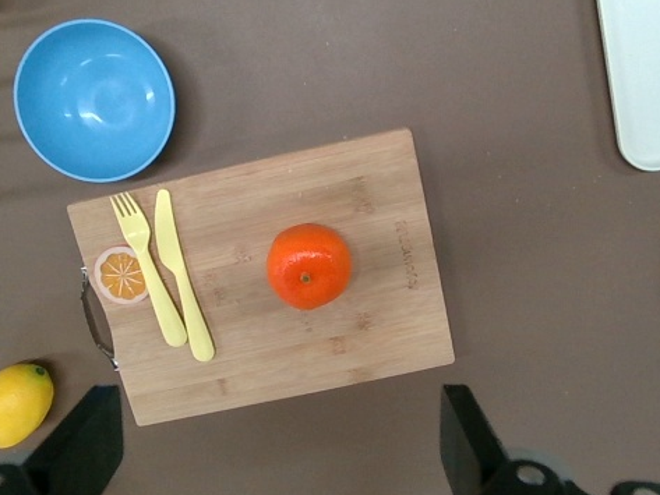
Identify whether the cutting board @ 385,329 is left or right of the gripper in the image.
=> right
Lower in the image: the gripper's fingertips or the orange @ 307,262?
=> the gripper's fingertips
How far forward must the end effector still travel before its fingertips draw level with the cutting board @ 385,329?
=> about 35.5 cm
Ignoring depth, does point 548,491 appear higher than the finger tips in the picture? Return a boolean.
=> false
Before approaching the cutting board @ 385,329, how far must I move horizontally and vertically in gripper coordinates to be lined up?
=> right 7.7 cm; down 10.3 cm
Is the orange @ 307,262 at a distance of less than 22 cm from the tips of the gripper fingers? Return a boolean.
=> false
